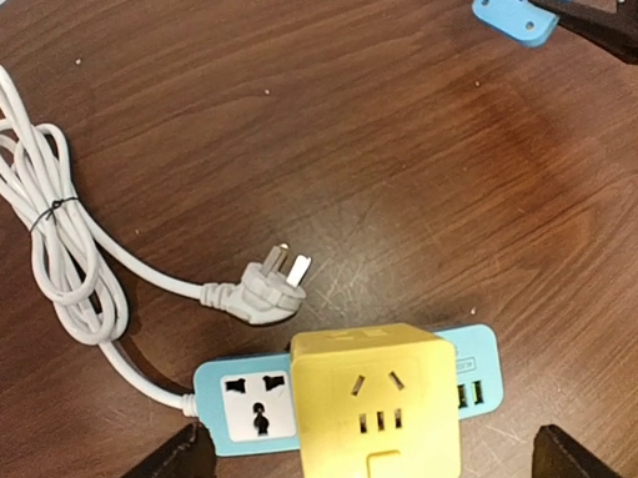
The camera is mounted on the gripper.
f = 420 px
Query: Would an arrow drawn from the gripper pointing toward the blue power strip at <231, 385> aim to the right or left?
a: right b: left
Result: b: left
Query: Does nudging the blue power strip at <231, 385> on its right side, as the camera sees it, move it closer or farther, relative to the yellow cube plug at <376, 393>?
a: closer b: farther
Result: b: farther
